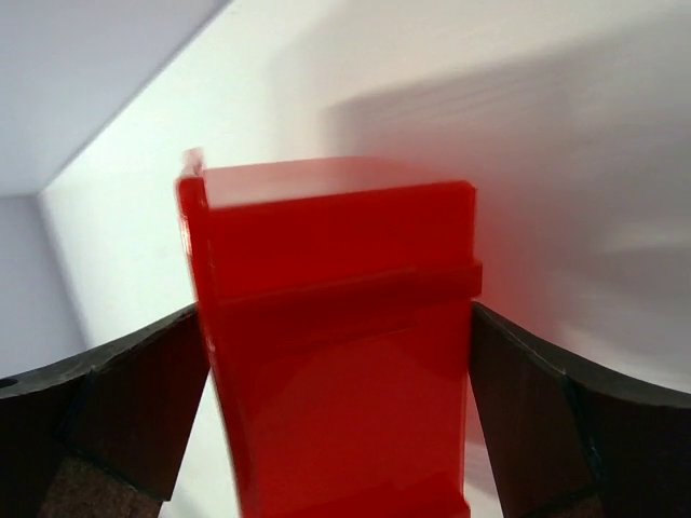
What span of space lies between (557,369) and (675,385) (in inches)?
3.17

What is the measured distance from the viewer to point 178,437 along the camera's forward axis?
11.9 cm

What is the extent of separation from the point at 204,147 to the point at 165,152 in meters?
0.074

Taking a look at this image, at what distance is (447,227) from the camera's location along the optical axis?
0.404ft

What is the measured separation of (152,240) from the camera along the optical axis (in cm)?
43.7

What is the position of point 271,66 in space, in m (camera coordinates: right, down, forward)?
(-0.046, -0.105, 0.233)

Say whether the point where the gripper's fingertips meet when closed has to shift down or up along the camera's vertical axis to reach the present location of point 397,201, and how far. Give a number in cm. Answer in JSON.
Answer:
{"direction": "up", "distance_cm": 3.4}

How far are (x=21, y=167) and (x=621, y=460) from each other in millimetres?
735

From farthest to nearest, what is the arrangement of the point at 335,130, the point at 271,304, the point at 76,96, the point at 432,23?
the point at 76,96
the point at 335,130
the point at 432,23
the point at 271,304

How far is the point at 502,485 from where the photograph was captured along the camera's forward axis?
109 mm

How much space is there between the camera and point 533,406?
0.090 meters

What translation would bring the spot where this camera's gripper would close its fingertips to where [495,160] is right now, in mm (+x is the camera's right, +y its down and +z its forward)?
(58, -55, 8)

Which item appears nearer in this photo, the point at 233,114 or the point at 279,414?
the point at 279,414

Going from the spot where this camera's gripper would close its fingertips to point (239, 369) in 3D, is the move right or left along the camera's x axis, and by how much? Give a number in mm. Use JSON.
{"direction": "left", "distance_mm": 24}

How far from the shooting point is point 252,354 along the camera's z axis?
109mm

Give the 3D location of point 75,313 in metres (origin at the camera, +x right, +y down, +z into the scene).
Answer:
(-0.603, 0.124, 0.902)

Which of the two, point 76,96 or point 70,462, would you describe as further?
point 76,96

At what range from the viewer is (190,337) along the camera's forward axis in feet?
0.415

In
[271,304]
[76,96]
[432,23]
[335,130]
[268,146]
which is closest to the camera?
[271,304]

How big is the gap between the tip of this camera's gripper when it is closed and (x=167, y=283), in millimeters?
346

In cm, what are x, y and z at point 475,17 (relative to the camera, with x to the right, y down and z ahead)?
(4.3, -8.4, 14.8)

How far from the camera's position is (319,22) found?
200 millimetres

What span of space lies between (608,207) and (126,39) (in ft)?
0.953

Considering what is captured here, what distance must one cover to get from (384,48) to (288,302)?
125mm

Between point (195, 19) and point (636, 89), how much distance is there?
249mm

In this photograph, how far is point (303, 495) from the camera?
5.02 inches

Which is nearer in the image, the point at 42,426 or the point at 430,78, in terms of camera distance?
the point at 42,426
